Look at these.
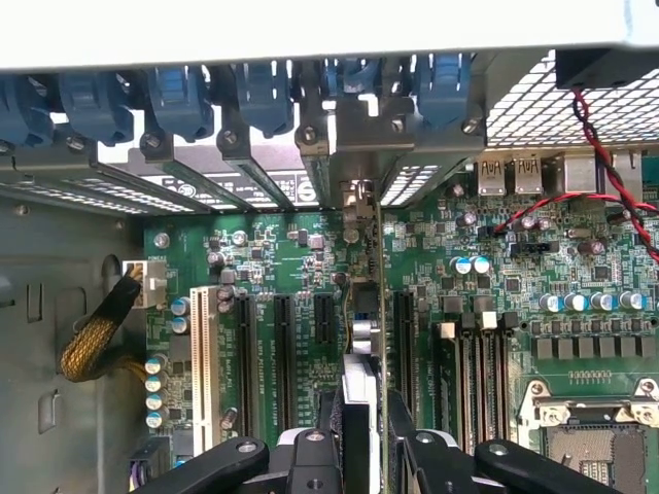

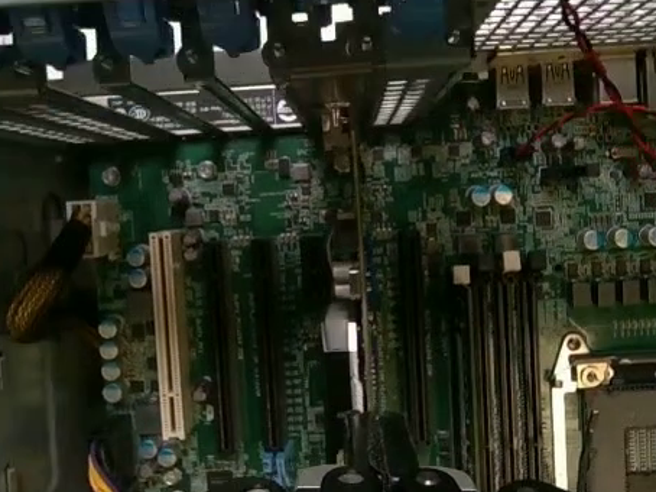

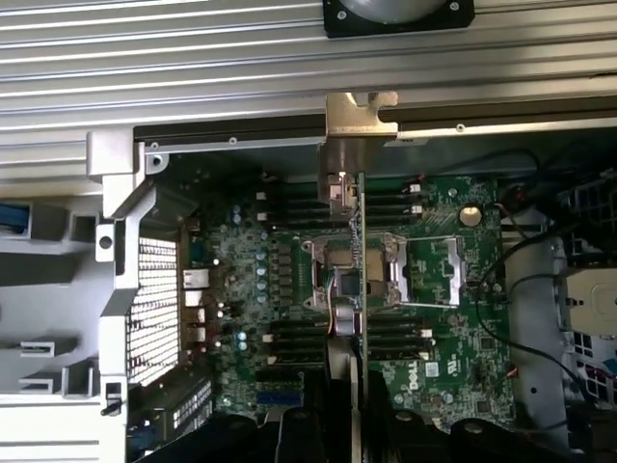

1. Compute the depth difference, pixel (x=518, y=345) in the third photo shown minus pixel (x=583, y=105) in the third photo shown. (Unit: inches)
Around 4.5in, I think.
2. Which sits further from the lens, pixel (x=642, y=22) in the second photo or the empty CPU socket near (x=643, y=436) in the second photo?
The empty CPU socket near (x=643, y=436) in the second photo sits farther back.
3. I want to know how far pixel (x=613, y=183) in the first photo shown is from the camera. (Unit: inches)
I'd estimate 3.9in.
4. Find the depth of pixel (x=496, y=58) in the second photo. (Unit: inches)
Estimated at 8.2in.
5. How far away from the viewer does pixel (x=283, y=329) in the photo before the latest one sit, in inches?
About 9.7in from the camera.
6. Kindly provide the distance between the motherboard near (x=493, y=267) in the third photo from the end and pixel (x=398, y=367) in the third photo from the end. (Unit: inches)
I'd say 2.8in.
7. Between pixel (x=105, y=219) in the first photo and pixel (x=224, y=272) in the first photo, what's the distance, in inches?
Somewhere around 2.5in.
